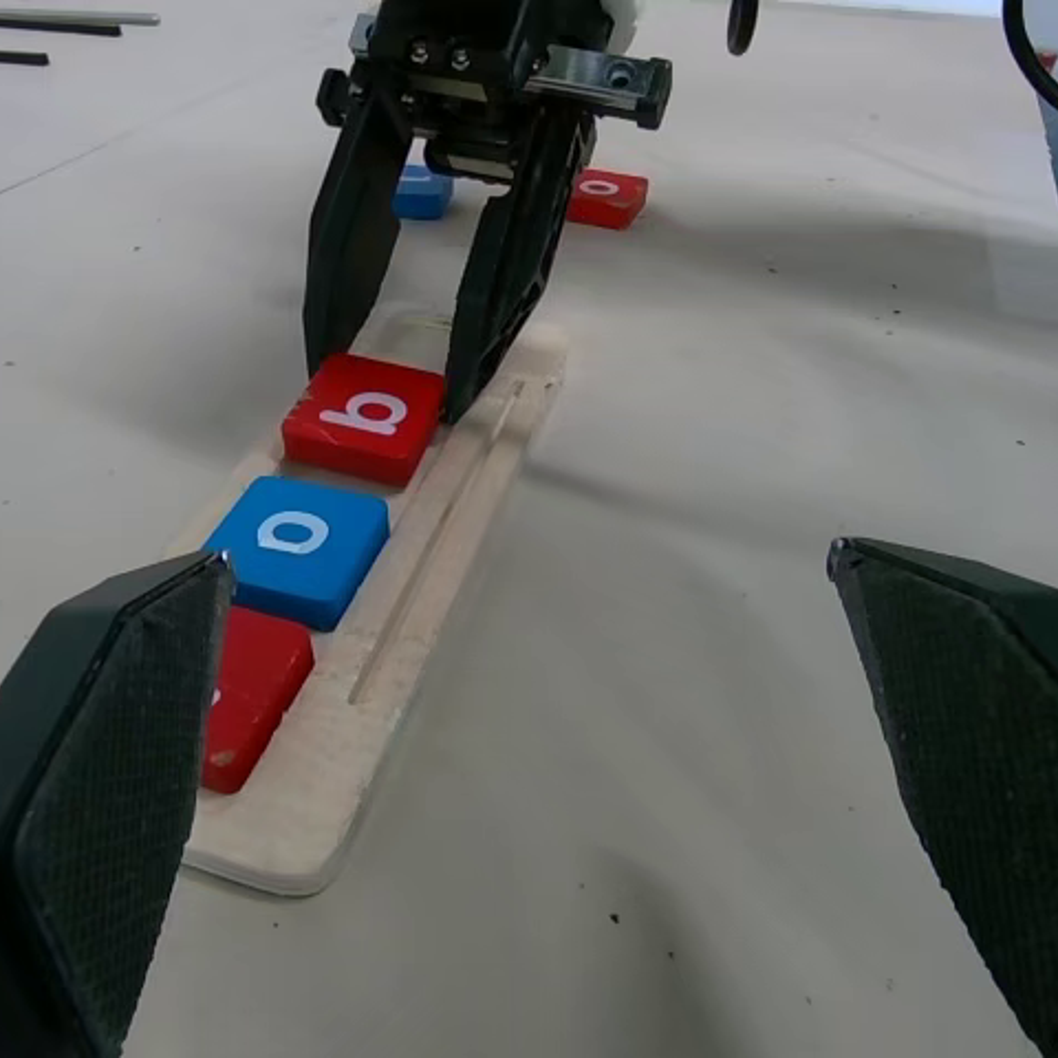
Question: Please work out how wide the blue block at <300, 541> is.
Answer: 3.2 cm

